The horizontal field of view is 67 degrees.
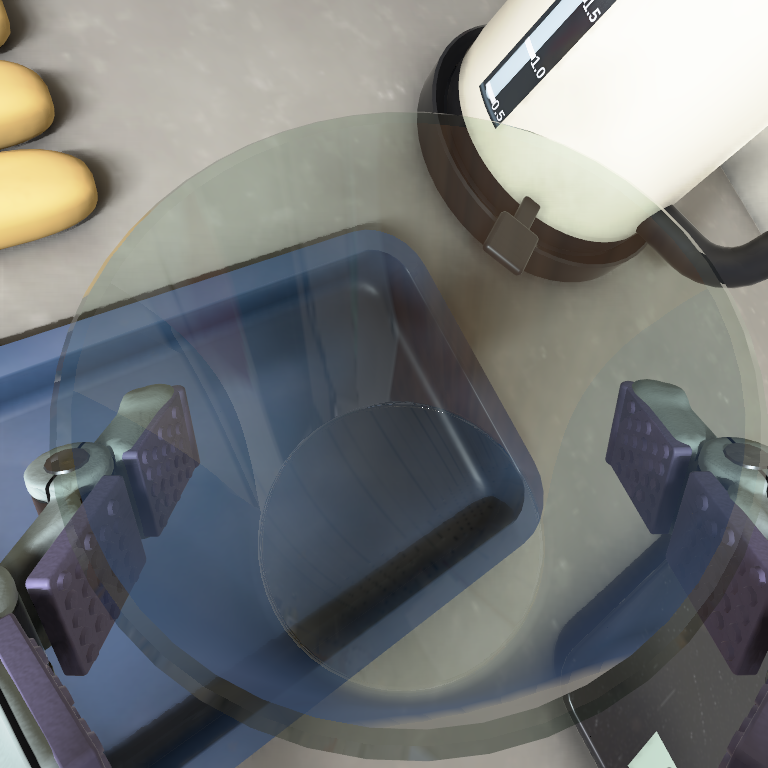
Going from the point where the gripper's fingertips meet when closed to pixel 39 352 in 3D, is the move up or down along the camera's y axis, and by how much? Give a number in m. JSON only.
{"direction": "up", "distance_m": 0.022}

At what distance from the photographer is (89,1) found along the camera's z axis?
0.297 m

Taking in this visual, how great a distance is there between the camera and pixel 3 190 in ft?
0.740

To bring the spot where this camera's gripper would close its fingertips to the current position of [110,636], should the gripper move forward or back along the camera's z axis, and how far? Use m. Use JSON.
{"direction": "forward", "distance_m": 0.081}

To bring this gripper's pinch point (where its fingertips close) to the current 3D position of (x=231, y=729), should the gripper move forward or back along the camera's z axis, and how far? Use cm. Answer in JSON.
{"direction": "forward", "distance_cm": 6.1}

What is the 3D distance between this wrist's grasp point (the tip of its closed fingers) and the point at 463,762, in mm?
205

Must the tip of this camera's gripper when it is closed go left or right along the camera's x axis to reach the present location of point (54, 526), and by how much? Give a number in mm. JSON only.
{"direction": "left", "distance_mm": 58}

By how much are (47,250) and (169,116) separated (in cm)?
9.6

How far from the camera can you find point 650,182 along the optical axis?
11.89 inches

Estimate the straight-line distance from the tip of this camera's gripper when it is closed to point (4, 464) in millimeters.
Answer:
172

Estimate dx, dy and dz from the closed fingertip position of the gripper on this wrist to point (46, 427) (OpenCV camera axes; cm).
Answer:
(-13.8, 0.7, 9.3)

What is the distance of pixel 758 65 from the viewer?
0.793ft

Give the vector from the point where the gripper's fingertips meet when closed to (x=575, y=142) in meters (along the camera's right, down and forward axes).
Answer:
(0.092, -0.131, 0.152)

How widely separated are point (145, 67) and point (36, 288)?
0.134 metres

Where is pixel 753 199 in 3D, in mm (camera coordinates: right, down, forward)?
(306, -153, 483)

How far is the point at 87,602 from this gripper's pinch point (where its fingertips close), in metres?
0.073

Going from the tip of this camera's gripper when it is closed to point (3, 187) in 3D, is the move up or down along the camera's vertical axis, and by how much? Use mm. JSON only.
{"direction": "up", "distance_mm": 86}

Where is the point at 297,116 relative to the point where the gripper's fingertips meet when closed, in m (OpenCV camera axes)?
(-0.053, -0.161, 0.189)

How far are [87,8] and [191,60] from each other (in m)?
0.053

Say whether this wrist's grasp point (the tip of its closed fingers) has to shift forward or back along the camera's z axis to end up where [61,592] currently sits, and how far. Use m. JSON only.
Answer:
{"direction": "back", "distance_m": 0.051}
